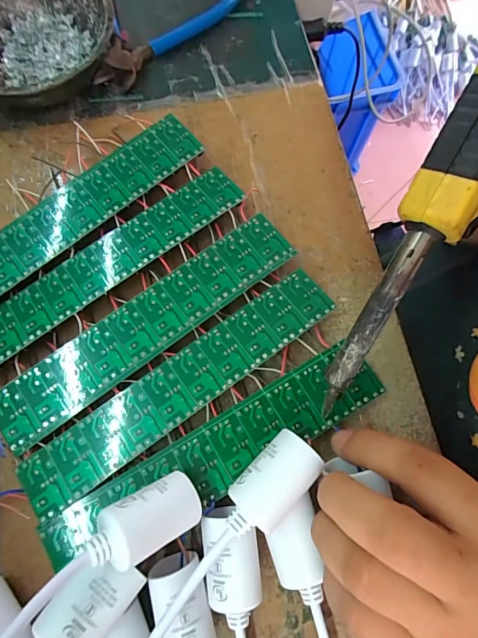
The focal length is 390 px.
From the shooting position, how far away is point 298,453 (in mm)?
187

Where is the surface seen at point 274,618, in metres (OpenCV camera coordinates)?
(0.018, 0.160, 0.206)

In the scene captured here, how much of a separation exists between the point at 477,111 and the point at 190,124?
0.645 feet

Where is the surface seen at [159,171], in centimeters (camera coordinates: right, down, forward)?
(-5.4, -9.9, 26.4)

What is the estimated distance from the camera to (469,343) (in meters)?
0.22

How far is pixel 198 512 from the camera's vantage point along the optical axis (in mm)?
192

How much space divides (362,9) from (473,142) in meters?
0.42

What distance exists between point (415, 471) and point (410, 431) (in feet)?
0.24

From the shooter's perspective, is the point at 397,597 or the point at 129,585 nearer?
the point at 397,597

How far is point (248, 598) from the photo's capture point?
18.6cm

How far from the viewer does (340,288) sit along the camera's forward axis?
26.3cm

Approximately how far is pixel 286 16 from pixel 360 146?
892 millimetres

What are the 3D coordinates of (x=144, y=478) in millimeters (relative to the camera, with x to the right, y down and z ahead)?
(-52, 88, 211)

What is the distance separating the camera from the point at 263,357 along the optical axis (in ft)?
0.75

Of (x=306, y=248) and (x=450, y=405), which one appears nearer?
(x=450, y=405)

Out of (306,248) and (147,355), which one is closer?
(147,355)

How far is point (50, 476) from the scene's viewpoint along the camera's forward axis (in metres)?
0.21

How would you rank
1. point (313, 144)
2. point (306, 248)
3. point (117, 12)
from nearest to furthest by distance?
1. point (306, 248)
2. point (313, 144)
3. point (117, 12)

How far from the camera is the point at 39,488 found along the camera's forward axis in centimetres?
20.5

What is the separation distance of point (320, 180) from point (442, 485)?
21.0 cm

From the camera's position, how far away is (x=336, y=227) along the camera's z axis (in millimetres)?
276

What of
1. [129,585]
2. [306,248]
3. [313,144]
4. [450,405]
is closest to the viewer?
[129,585]

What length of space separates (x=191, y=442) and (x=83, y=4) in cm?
33.7
